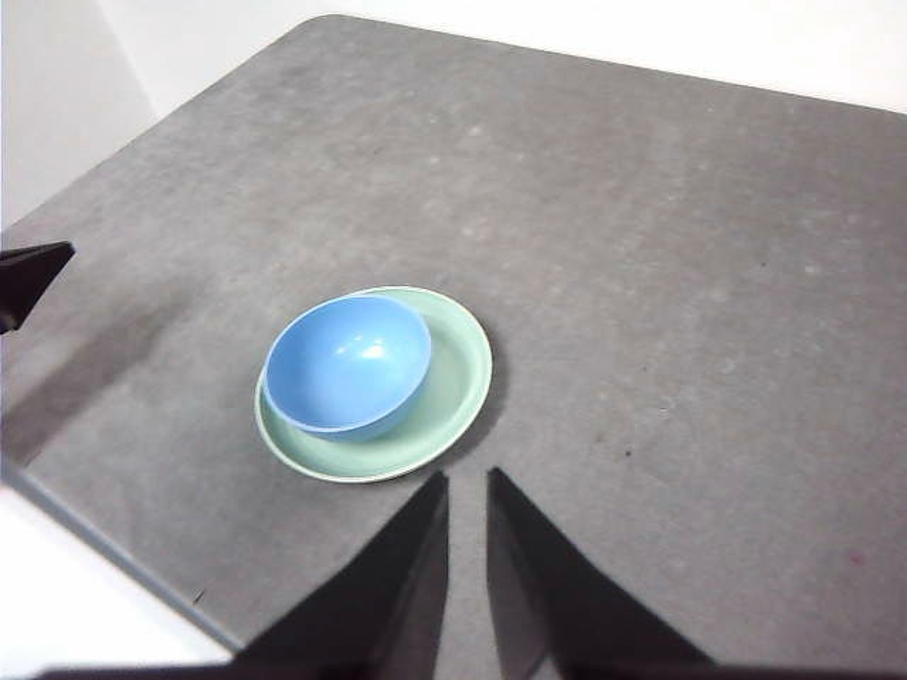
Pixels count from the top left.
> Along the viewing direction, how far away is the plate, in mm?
545 mm
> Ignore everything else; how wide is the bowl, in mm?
129 mm
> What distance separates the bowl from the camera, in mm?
556 mm
